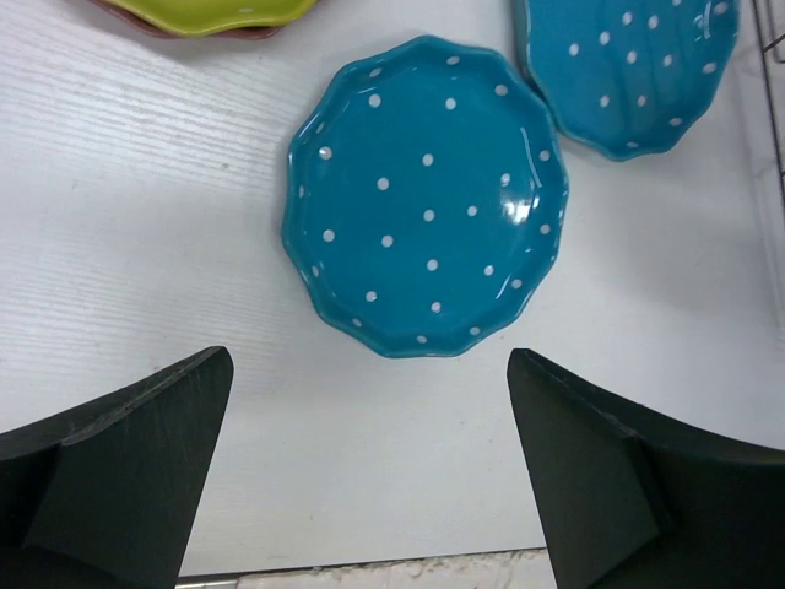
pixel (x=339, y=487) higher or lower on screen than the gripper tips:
lower
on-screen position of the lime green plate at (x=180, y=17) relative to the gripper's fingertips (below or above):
above
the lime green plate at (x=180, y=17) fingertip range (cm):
17.9
